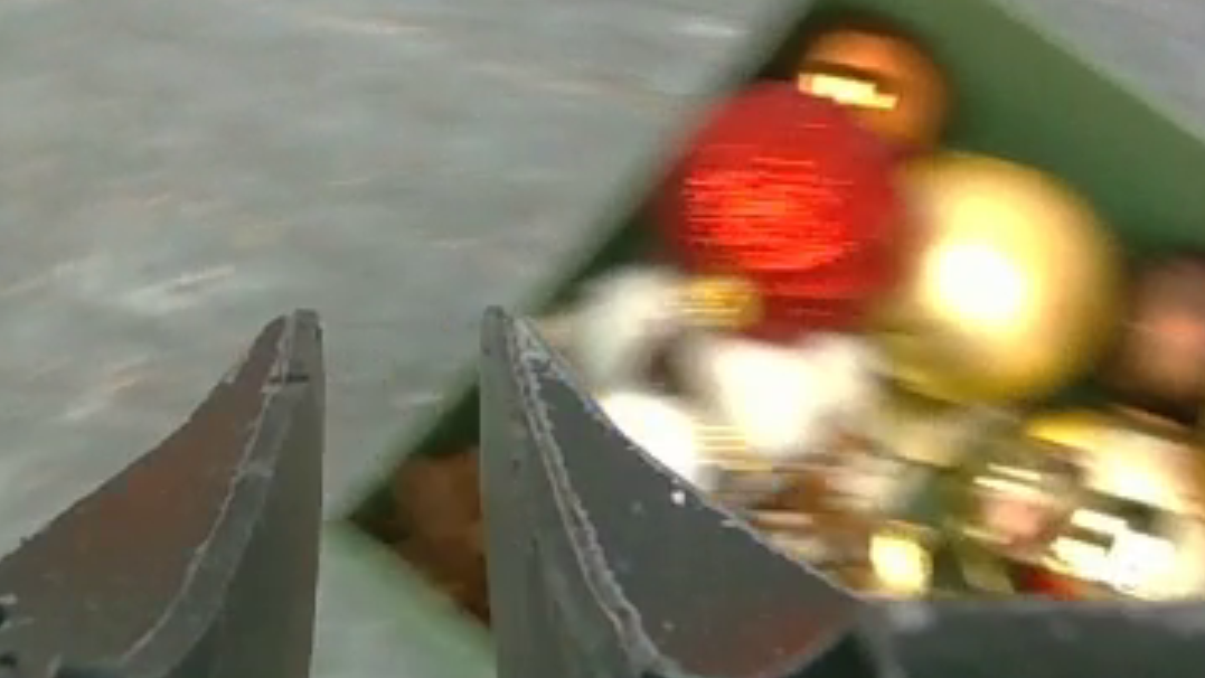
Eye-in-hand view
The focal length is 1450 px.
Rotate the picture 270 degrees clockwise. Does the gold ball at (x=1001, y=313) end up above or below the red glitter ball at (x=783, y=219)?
above
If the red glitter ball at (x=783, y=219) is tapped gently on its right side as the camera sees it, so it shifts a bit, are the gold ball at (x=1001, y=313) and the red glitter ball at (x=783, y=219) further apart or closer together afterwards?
further apart
